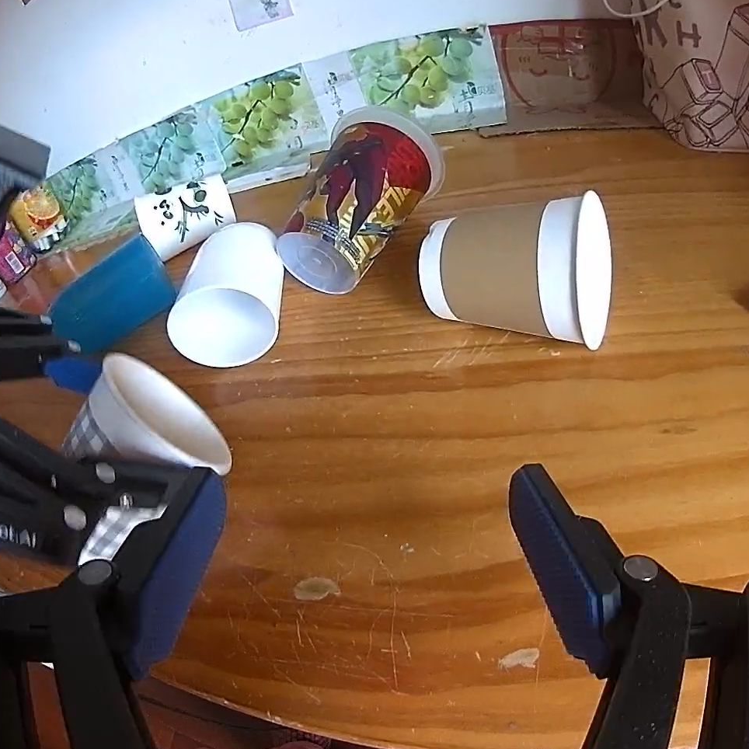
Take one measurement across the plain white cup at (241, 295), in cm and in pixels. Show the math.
Physical span ~ 5.7 cm
Opposite edges: (181, 289), (281, 300)
Span in the image = sqrt((281 - 181)**2 + (300 - 289)**2) = 101 px
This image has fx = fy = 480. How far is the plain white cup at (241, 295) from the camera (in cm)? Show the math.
Distance = focal length * physical span / span in the image = 480 * 5.7 / 101 = 27.1 cm
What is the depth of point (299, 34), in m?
0.444
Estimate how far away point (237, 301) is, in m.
0.254
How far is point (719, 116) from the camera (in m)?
0.283
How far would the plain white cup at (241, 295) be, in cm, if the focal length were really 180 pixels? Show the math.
Distance = focal length * physical span / span in the image = 180 * 5.7 / 101 = 10.2 cm
